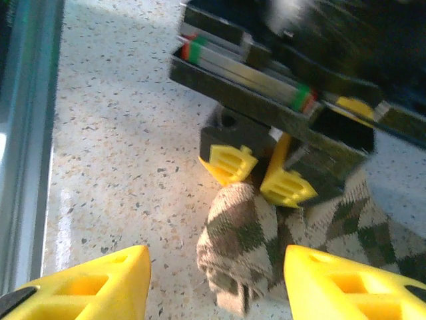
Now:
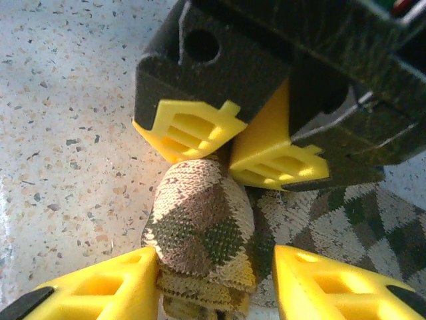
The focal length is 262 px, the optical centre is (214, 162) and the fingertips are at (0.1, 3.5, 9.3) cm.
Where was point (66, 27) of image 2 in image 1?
[162, 92]
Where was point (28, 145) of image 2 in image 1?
[135, 170]
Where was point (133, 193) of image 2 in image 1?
[198, 209]
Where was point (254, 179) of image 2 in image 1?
[279, 199]
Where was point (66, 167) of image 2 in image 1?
[156, 186]
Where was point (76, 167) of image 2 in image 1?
[162, 187]
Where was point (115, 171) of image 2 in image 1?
[187, 193]
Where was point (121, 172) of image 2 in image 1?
[191, 193]
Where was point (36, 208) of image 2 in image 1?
[136, 212]
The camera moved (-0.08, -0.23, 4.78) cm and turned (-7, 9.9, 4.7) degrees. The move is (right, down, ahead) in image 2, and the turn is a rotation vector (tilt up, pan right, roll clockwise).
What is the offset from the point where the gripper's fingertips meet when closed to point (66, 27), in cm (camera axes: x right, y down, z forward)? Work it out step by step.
Match in image 1: (162, 92)
Lens distortion: small
Without the rotation = (162, 92) rotated by (7, -9.9, -4.7) degrees = (102, 58)
Shift in x = 102 − 66 = 36 px
Pixels from centre = 102 − 214 = -112 px
Depth = (focal length × move right − pixels from centre × move ahead) ÷ shift = (262 × (-0.08) − (-112) × 4.78) ÷ 36 = (-20.96 − (-535.36)) ÷ 36 = 514.4 ÷ 36 = 14.3 cm
Right of the camera ≈ -8.2 cm
Down from the camera ≈ -7.5 cm
From the fingertips = (right, down, depth) − fingertips = (-8.2, -7.5, 14.3) − (0.1, 3.5, 9.3) = (-8.3, -11.0, 5.0) cm
Would the fingertips close on that exact spot? no
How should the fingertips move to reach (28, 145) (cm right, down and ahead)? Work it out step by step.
Match in image 1: (135, 170)
Lens distortion: small
Without the rotation = (135, 170) rotated by (7, -9.9, -4.7) degrees = (82, 146)
Shift in x = 82 − 28 = 54 px
Pixels from centre = 82 − 214 = -132 px
Depth = (focal length × move right − pixels from centre × move ahead) ÷ shift = (262 × (-0.08) − (-132) × 4.78) ÷ 54 = (-20.96 − (-630.96)) ÷ 54 = 610 ÷ 54 = 11.3 cm
Right of the camera = (x − centre x) × depth ÷ focal length = (28 − 214) × 11.3 ÷ 262 = -8.0 cm
Down from the camera = (y − centre y) × depth ÷ focal length = (145 − 162) × 11.3 ÷ 262 = -0.7 cm
From the fingertips = (right, down, depth) − fingertips = (-8.0, -0.7, 11.3) − (0.1, 3.5, 9.3) = (-8.1, -4.2, 2.0) cm
Would the fingertips close on that exact spot? no
